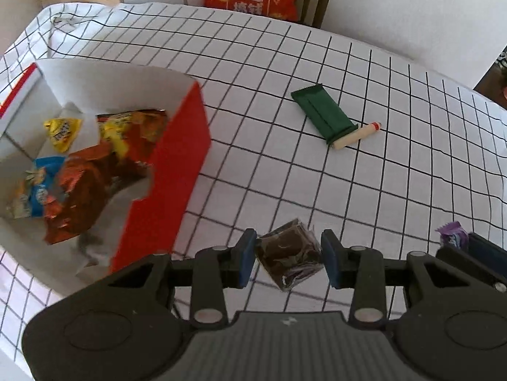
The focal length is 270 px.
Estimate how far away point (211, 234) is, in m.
0.272
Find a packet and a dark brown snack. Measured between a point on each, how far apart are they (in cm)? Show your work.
Packet: pixel (61, 130), depth ≈ 27.2 cm
Dark brown snack: pixel (288, 252), depth ≈ 14.3 cm
Offset across the image ≈ 32.4 cm
Depth offset = 27.2 − 14.3 = 12.9 cm
Total distance = √(offset across the image² + depth offset²) = √(32.4² + 12.9²) = 34.9 cm
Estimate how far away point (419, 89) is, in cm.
41.6
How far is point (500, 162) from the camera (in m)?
0.373
